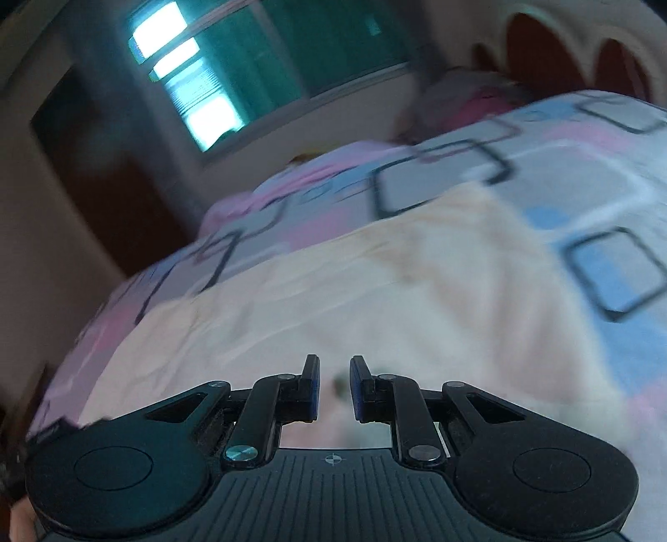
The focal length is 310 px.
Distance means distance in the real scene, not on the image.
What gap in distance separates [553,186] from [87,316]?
2.775m

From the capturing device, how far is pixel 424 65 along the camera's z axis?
1.498 meters

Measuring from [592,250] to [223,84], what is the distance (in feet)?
7.070

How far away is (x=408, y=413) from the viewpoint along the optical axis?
73 millimetres

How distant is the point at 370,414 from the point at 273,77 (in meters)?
2.111

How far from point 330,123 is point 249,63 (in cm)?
69.2

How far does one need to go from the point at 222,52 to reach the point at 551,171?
205.7cm

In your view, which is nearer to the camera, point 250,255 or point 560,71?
point 250,255

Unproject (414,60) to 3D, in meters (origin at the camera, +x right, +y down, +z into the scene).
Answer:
(0.478, -1.397, 1.486)

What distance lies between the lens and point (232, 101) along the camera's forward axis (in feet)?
5.583

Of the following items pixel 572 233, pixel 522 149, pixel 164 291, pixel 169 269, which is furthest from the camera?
pixel 169 269

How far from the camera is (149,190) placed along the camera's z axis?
1.856m

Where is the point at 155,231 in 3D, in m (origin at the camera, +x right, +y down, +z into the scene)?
(-1.380, -0.434, 2.041)

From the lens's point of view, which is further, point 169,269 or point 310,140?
point 310,140

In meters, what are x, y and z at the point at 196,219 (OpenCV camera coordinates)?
(-0.965, -0.475, 1.942)

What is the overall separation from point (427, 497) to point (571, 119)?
0.764 m

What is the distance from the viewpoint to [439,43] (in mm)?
1405

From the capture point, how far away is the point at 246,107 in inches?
68.29

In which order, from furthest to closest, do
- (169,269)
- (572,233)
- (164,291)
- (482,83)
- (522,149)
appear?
(482,83), (169,269), (164,291), (522,149), (572,233)

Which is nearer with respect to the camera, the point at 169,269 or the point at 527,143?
the point at 527,143

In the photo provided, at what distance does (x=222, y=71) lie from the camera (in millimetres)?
1567

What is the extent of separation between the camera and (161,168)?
1.696m

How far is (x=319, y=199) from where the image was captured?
0.643 meters
